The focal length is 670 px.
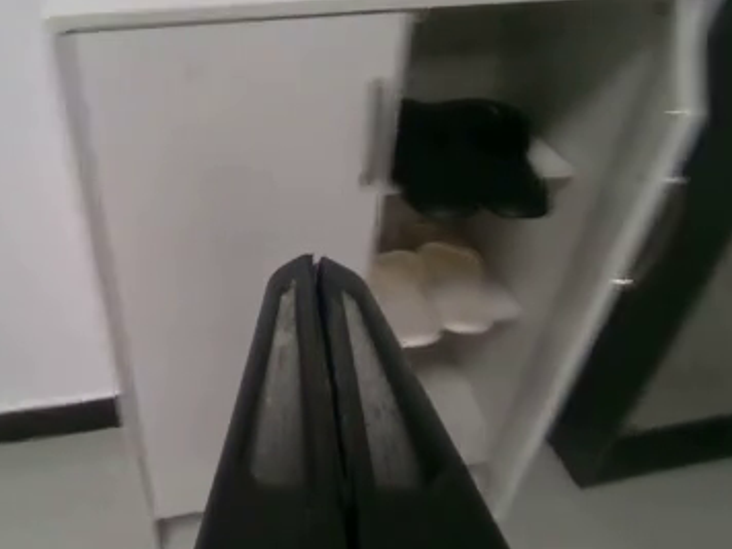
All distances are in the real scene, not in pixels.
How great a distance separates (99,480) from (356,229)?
746 mm

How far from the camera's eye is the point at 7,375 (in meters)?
1.050

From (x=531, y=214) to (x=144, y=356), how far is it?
445 millimetres

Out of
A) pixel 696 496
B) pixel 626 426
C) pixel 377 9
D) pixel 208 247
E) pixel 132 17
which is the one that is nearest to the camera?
pixel 132 17

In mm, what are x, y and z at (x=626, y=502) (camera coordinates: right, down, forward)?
(461, 411, 1266)

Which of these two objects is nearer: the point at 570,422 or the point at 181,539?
the point at 181,539

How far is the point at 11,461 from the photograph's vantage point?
111.1cm

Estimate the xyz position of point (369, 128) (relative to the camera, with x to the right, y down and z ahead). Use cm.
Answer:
(0.1, -13.1, 62.0)

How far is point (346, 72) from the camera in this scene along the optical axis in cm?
58.1

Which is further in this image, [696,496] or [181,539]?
[696,496]

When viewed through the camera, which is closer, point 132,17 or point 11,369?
point 132,17

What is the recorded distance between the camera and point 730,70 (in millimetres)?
876

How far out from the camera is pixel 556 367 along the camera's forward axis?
3.038ft

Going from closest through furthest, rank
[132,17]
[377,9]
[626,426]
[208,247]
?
[132,17] < [377,9] < [208,247] < [626,426]

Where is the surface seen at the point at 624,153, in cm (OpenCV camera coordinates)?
(26.9, -12.8, 77.0)

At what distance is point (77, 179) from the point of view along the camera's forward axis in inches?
20.78

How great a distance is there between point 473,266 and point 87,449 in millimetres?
753

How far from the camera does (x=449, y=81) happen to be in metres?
0.991

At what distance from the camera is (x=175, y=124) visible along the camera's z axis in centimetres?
55.1

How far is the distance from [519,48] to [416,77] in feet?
0.445

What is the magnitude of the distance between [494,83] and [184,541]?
0.844 m

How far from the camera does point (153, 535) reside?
0.937 m

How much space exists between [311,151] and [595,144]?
368 mm
